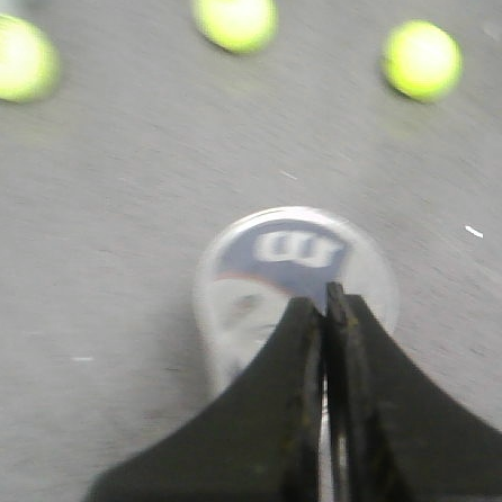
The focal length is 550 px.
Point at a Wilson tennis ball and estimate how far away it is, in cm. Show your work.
Position in the image: (10, 62)
Edge pixels: (10, 16), (10, 100)
Size in pixels = 100 − 16 = 84 px
Actual size ≈ 7.2 cm
Depth = focal length × actual size / size in pixels = 550 × 7.2 / 84 = 47.1 cm
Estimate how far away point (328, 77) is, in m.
0.56
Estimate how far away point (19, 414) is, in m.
0.37
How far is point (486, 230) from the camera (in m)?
0.49
